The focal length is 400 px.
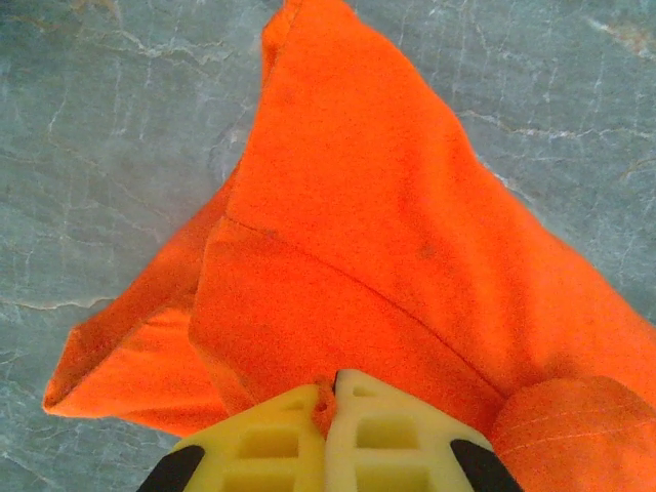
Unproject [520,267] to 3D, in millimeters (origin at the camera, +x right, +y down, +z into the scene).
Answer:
(92, 9, 188)

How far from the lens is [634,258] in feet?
0.666

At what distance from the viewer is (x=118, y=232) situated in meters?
0.188

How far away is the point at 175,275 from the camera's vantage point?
7.28 inches

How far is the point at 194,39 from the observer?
174 millimetres

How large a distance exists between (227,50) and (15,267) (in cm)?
14.1

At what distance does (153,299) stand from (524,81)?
0.651 feet

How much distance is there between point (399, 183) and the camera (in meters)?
0.182

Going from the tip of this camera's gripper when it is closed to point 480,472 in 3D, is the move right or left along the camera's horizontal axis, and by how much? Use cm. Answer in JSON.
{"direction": "right", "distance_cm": 2.1}

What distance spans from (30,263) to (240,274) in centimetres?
10.3

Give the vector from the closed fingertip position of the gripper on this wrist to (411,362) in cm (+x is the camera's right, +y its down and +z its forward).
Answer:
(4.0, 1.9, 9.4)

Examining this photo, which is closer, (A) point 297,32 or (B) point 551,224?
(A) point 297,32

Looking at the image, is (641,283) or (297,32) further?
(641,283)

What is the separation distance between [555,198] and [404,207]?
0.077 m

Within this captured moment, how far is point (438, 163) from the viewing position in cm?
18.1

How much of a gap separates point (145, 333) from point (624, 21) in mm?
255

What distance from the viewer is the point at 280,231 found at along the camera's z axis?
182mm

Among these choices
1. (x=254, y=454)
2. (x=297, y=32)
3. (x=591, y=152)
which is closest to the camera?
(x=254, y=454)

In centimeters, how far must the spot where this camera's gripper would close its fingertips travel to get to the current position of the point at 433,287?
10.7

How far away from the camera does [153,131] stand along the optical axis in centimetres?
18.0

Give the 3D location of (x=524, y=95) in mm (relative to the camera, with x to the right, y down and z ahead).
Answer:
(93, -70, 185)

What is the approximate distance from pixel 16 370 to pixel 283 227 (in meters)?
0.152

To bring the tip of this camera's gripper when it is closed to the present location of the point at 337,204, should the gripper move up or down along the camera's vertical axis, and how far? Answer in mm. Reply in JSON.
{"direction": "up", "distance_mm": 54}

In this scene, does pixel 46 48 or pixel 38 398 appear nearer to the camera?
pixel 46 48

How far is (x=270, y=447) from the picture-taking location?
72 millimetres

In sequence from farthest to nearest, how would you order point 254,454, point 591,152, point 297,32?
point 591,152, point 297,32, point 254,454

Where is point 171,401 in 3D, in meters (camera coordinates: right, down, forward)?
(-0.070, 0.071, 0.184)
